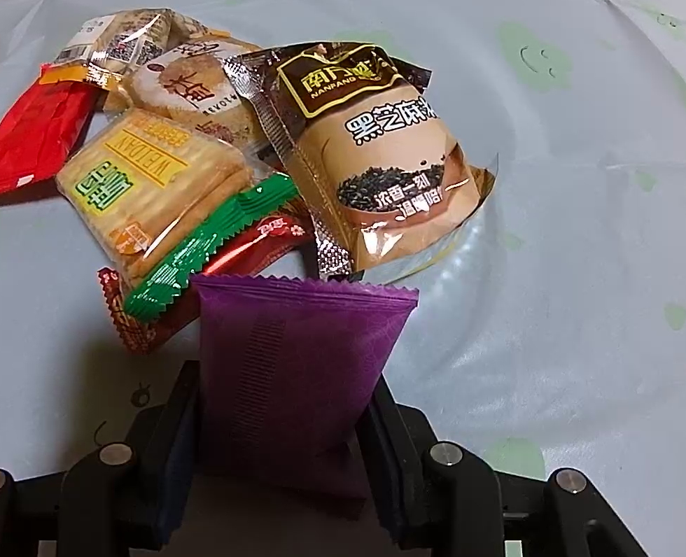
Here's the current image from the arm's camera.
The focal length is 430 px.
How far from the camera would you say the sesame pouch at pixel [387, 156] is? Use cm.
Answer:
13.1 centimetres
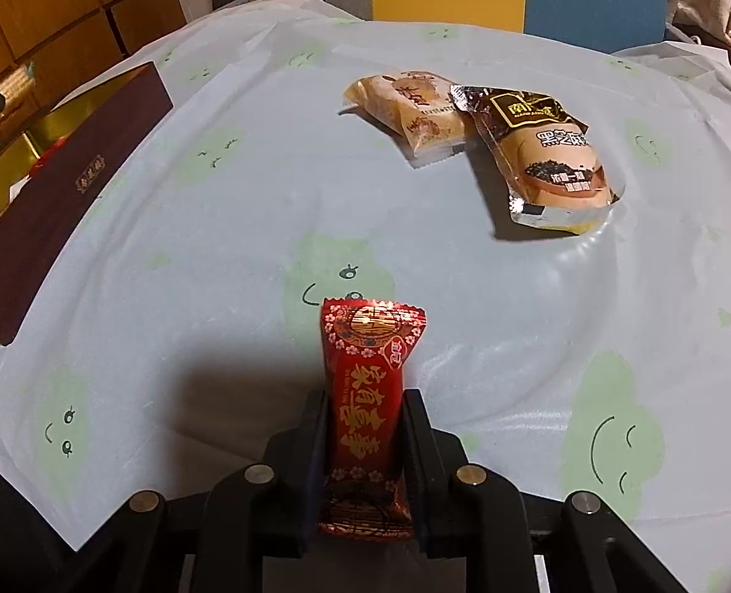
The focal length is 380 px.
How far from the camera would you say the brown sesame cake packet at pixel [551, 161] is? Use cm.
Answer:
15.7 centimetres
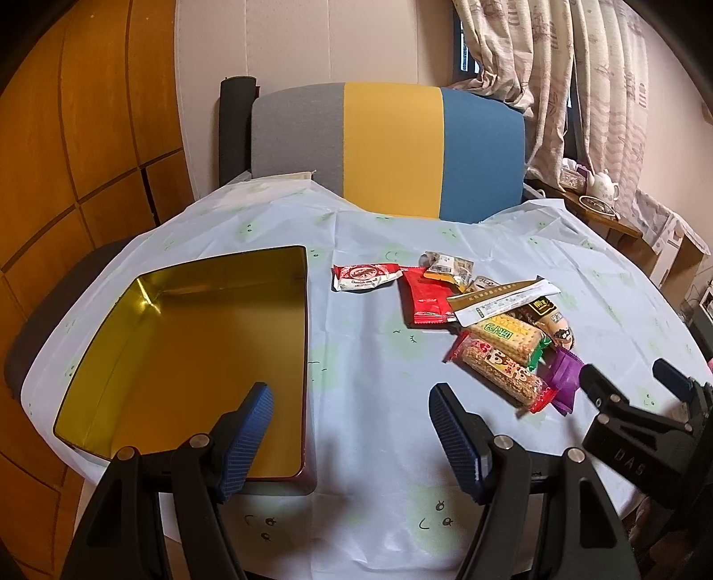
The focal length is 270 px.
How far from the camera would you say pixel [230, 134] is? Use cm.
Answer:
92.6 centimetres
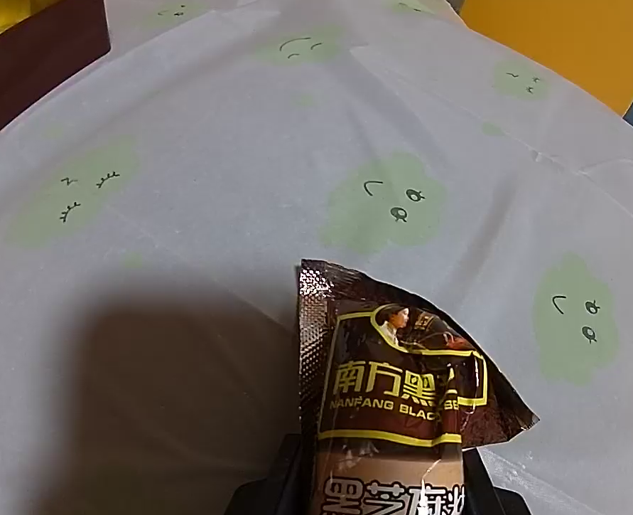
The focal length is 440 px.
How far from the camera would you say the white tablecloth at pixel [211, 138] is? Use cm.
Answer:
19.9 centimetres
